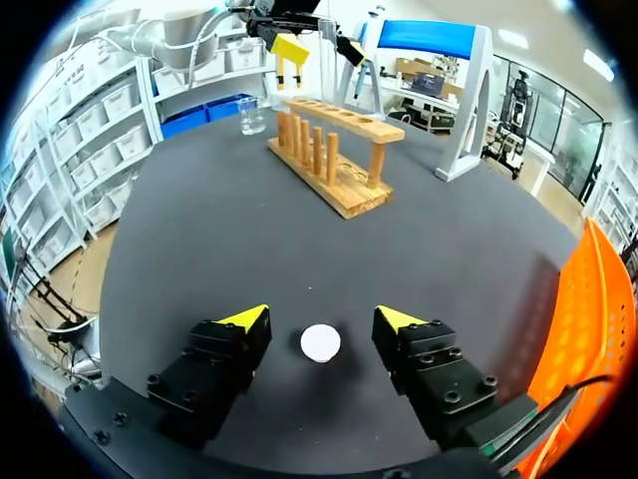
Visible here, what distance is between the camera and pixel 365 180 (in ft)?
0.794

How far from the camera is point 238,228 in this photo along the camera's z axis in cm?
20.7

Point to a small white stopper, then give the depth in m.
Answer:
[320,343], 0.103 m

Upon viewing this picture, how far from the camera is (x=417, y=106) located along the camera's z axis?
2703 millimetres

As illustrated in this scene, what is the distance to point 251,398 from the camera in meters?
0.097

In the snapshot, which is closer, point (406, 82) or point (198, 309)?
point (198, 309)

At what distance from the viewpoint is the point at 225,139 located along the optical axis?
0.425m

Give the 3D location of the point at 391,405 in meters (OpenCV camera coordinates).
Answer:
(0.042, 0.107, 0.092)

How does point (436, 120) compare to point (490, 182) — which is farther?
point (436, 120)

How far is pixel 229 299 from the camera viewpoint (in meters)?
0.149

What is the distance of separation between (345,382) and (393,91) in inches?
90.79

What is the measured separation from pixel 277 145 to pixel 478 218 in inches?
12.73

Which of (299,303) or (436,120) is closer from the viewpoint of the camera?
(299,303)

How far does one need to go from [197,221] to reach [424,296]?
247 millimetres

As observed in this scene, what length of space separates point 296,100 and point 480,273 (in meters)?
0.353

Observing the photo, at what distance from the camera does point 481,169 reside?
0.317 metres

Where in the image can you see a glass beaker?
[250,114]

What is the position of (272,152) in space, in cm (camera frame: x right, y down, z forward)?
(-8.8, -14.0, 34.1)

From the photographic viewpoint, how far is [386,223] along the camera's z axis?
0.209 m
